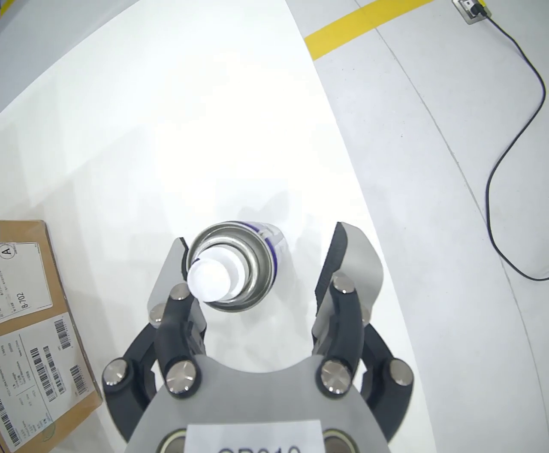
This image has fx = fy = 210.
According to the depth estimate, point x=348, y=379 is 0.056 metres from the camera.
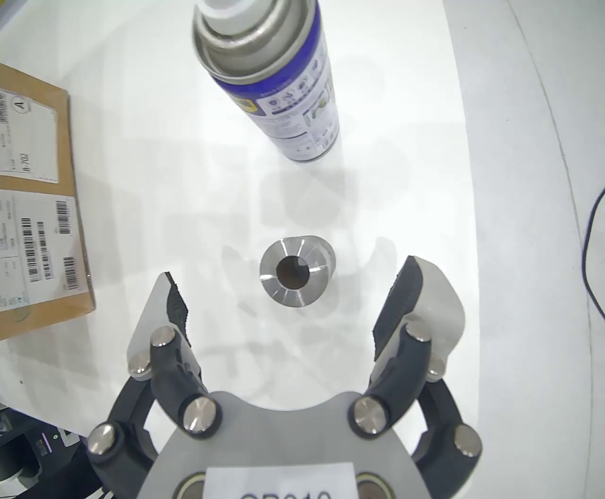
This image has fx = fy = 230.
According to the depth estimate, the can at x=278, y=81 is 0.079 metres from the camera.
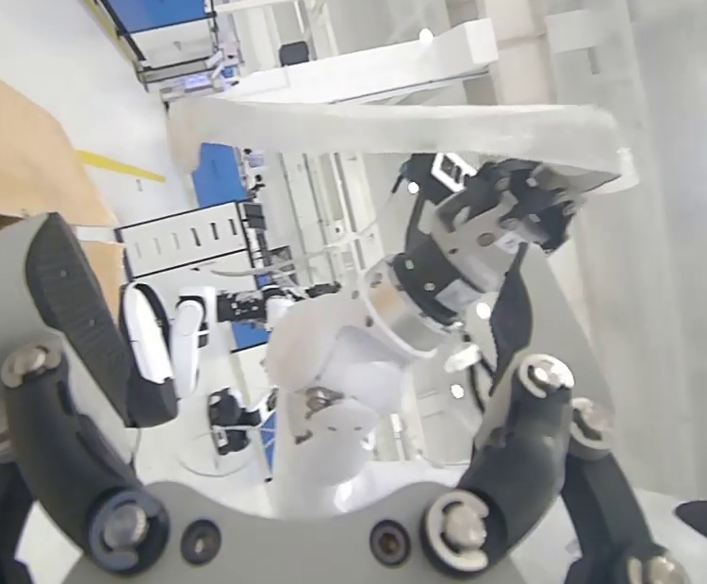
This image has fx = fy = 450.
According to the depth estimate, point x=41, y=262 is 0.088 metres from the camera.
